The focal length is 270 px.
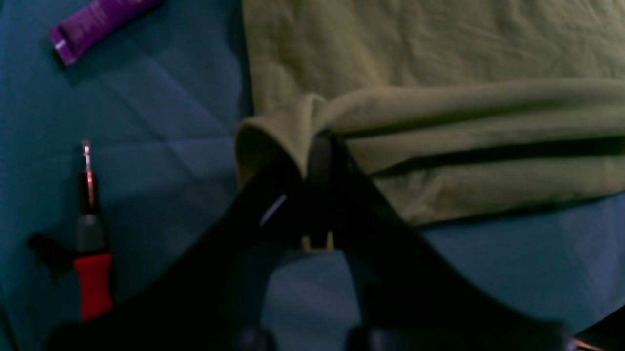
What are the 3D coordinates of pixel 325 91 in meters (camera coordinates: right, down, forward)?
(0.005, -0.055, 0.168)

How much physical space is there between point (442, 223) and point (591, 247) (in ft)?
0.430

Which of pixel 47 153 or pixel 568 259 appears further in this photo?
pixel 568 259

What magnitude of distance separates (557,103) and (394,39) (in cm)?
11.7

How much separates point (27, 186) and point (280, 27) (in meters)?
0.170

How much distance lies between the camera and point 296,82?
0.166 metres

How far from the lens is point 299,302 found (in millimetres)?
161

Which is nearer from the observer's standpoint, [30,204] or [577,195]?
[30,204]

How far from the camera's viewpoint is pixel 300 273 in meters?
0.162

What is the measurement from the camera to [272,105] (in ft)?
0.534

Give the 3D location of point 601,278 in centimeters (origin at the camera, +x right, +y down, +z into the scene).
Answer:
(21.5, 7.6, 19.7)

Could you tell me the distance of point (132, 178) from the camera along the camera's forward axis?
0.492ft

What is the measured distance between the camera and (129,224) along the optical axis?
0.148 metres

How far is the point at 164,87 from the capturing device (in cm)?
15.5

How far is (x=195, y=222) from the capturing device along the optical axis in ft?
0.506

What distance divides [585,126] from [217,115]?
24.1 cm

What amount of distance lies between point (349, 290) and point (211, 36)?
0.178m

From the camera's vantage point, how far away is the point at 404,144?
0.522ft

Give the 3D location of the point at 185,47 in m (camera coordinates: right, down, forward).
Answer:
(-0.079, -0.079, 0.158)

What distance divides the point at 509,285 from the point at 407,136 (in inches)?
5.13
